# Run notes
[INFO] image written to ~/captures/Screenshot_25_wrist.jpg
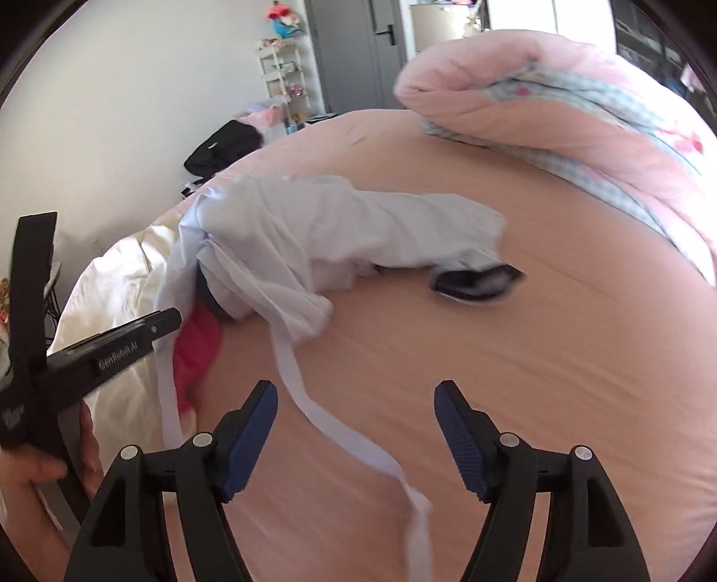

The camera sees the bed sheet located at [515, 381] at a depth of 19 centimeters.
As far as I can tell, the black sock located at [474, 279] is 23 centimeters from the camera.
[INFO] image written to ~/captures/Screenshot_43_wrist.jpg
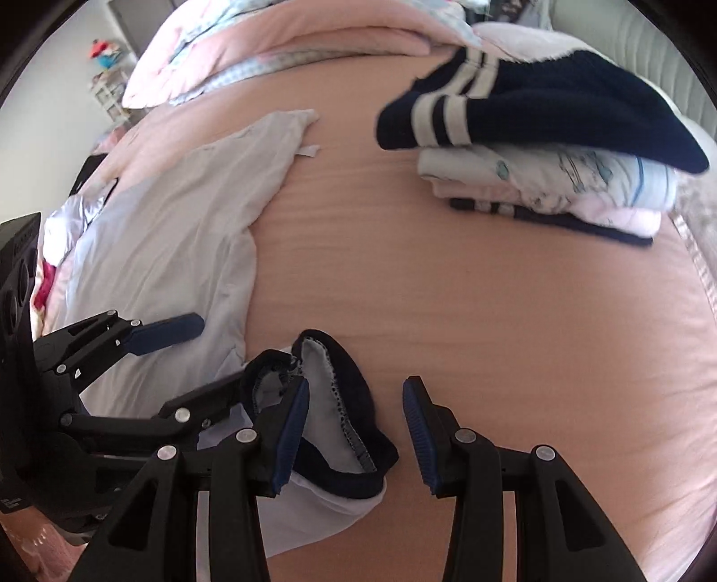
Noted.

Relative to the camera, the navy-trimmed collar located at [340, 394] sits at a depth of 13 centimeters.
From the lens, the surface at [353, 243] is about 18 centimeters away.
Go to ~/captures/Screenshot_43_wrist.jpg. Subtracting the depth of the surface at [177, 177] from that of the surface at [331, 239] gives -10 centimeters.
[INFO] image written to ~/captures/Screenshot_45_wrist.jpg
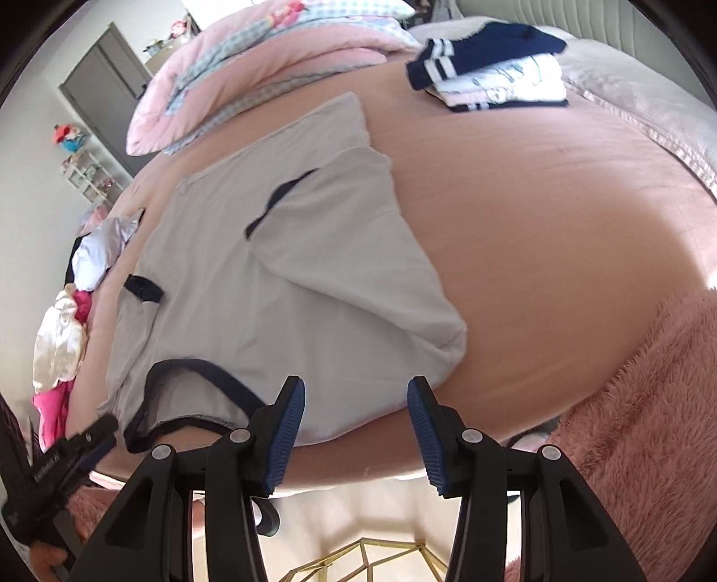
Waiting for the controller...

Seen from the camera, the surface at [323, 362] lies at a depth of 15 centimeters.
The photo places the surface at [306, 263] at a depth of 18 centimeters.
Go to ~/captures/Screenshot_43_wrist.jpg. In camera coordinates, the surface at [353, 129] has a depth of 25 centimeters.
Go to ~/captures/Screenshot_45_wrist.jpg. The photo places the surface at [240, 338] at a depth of 18 centimeters.
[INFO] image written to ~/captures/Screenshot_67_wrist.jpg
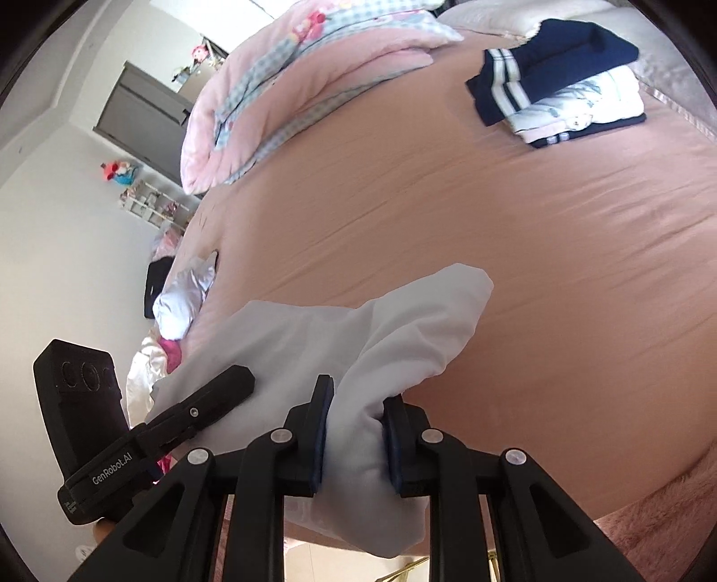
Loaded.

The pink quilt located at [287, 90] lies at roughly 50 centimeters from the camera.
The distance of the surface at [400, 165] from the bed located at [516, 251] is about 21 centimeters.
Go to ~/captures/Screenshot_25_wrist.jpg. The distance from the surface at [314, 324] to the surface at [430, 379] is 10 centimeters.
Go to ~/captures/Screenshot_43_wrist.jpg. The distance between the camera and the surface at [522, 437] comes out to 11 centimeters.
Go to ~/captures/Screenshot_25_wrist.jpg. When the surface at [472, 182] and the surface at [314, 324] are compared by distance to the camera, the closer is the surface at [314, 324].
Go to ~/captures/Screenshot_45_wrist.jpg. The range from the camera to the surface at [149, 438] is 17 centimeters.
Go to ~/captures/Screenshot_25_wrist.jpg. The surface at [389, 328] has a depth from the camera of 24 centimeters.
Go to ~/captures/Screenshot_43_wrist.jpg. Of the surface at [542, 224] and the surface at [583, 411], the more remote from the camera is the surface at [542, 224].
